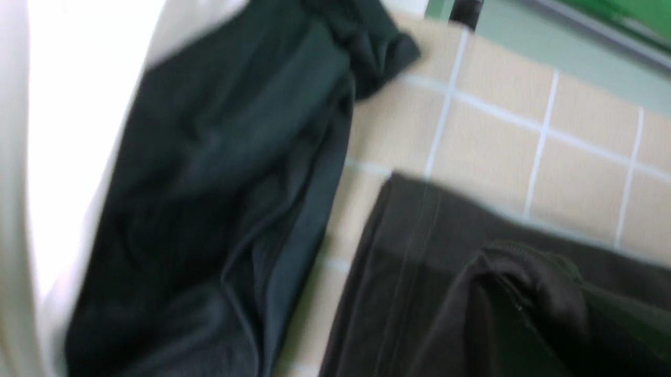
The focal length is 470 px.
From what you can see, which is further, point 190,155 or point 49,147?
point 190,155

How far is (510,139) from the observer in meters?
0.200

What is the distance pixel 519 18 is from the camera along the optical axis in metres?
0.203

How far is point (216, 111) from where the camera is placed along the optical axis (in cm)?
11.5

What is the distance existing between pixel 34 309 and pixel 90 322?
0.068 feet

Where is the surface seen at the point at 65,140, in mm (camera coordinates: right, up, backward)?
(-52, 10, -91)

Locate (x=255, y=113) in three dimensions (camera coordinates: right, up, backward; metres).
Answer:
(-0.021, 0.021, -0.121)

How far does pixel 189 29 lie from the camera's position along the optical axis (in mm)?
97

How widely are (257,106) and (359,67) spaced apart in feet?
0.166

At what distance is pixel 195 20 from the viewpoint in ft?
0.320

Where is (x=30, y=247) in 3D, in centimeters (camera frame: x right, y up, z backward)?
(-6.2, -1.1, -9.7)

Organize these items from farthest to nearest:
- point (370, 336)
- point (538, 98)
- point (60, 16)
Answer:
point (538, 98)
point (370, 336)
point (60, 16)

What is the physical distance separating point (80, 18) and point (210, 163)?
42 mm

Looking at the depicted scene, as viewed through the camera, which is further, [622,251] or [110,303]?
[622,251]

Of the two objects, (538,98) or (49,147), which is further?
(538,98)

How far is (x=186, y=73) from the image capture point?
10.8cm

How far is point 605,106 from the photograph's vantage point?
0.213 metres

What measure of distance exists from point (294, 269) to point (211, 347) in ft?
0.121

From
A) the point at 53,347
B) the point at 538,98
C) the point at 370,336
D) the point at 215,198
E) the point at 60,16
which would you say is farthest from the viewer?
the point at 538,98

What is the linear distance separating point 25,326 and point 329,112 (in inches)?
3.96

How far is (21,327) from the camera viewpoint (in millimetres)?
103

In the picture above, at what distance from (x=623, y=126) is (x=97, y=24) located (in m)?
0.214

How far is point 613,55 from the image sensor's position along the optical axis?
0.705ft
